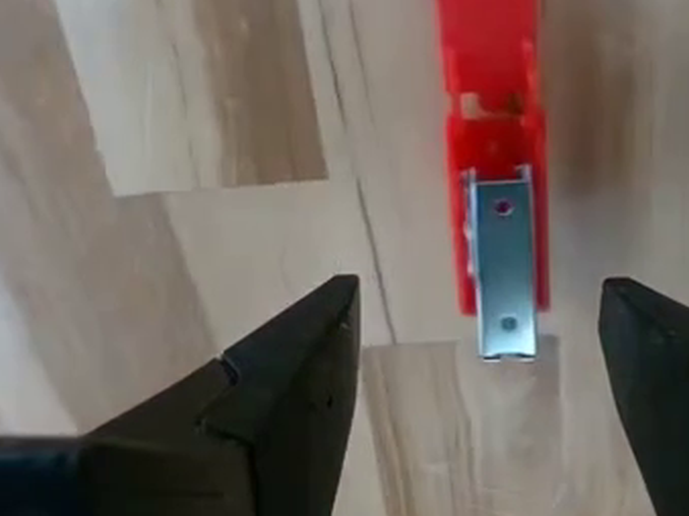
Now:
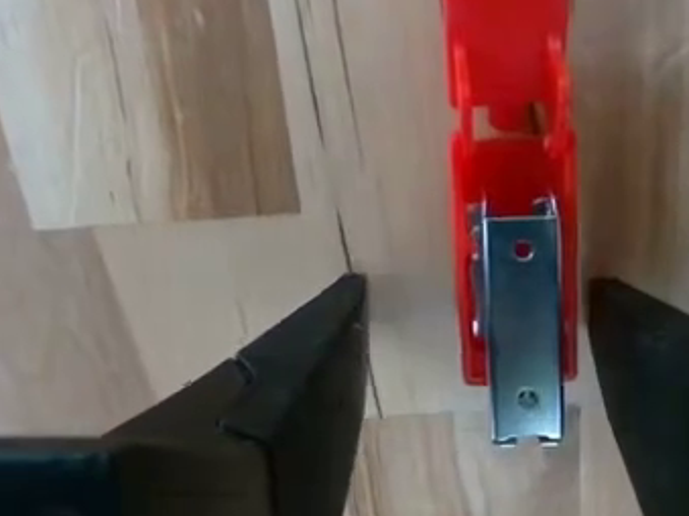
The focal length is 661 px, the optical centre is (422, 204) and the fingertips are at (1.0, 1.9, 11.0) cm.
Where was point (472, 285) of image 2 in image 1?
[465, 237]
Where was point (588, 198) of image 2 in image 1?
[559, 161]
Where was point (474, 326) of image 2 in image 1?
[468, 269]
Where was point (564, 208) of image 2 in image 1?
[536, 175]
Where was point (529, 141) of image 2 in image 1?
[510, 119]
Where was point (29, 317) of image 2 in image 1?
[111, 268]
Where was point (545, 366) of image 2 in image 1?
[522, 297]
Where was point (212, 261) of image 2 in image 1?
[257, 219]
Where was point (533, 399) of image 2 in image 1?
[513, 323]
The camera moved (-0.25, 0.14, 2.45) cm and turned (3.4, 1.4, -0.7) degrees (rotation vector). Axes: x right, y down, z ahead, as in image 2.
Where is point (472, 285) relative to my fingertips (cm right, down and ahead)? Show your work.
In image 1: (465, 237)
Lens distortion: small
Without the rotation = (465, 237) rotated by (-3.4, -1.4, 0.7) degrees = (448, 277)
Shift in x = 448 − 472 = -24 px
Pixels from centre = 448 − 422 = 26 px
Depth = (focal length × move right − pixels from centre × move ahead) / shift = (661 × (-0.25) − 26 × 2.45) / (-24) = (-165.25 − 63.7) / (-24) = -228.95 / (-24) = 9.5 cm
Right of the camera = (x − centre x) × depth / focal length = (472 − 422) × 9.5 / 661 = 0.7 cm
Down from the camera = (y − centre y) × depth / focal length = (285 − 204) × 9.5 / 661 = 1.2 cm
From the fingertips = (right, down, depth) − fingertips = (0.7, 1.2, 9.5) − (1.0, 1.9, 11.0) = (-0.3, -0.7, -1.5) cm
Would the fingertips close on that exact spot? maybe
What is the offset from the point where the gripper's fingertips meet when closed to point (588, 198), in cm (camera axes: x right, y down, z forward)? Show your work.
In image 1: (559, 161)
Lens distortion: small
Without the rotation = (559, 161) rotated by (-3.4, -1.4, 0.7) degrees = (542, 202)
Shift in x = 542 − 588 = -46 px
Pixels from centre = 542 − 422 = 120 px
Depth = (focal length × move right − pixels from centre × move ahead) / shift = (661 × (-0.25) − 120 × 2.45) / (-46) = (-165.25 − 294) / (-46) = -459.25 / (-46) = 10.0 cm
Right of the camera = (x − centre x) × depth / focal length = (588 − 422) × 10.0 / 661 = 2.5 cm
Down from the camera = (y − centre y) × depth / focal length = (198 − 204) × 10.0 / 661 = -0.1 cm
From the fingertips = (right, down, depth) − fingertips = (2.5, -0.1, 10.0) − (1.0, 1.9, 11.0) = (1.5, -2.0, -1.0) cm
Would the fingertips close on that exact spot? no
